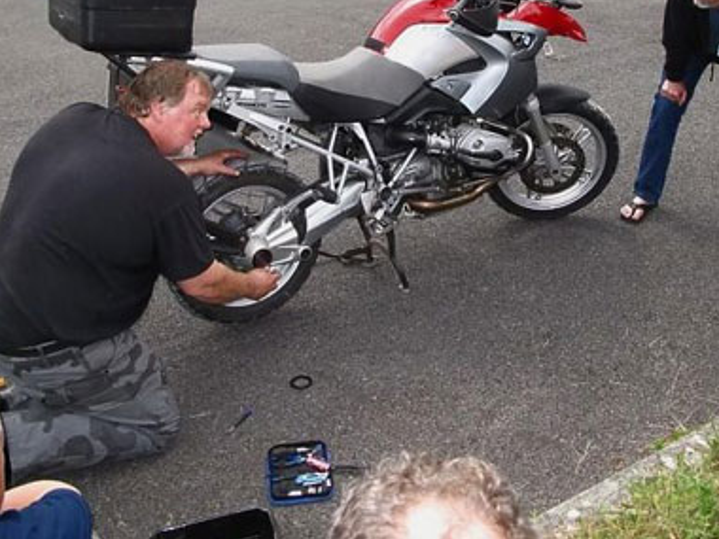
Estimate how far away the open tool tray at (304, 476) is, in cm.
306.2
